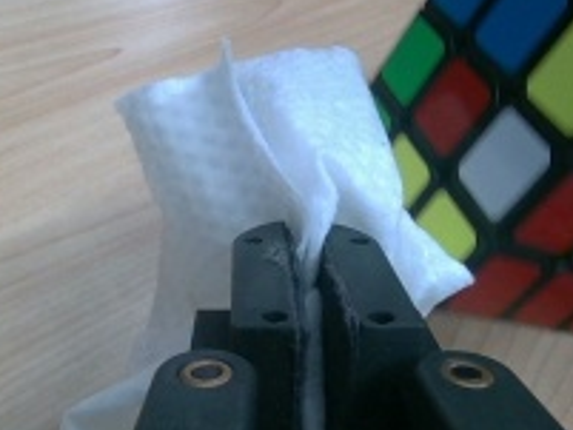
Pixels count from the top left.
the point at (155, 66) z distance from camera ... 9.6 inches
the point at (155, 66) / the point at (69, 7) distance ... 1.8 inches
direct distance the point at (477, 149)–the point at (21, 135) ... 5.8 inches
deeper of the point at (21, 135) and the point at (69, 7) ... The point at (69, 7)
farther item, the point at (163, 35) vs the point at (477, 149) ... The point at (163, 35)
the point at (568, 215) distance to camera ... 4.3 inches
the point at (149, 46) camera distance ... 9.9 inches
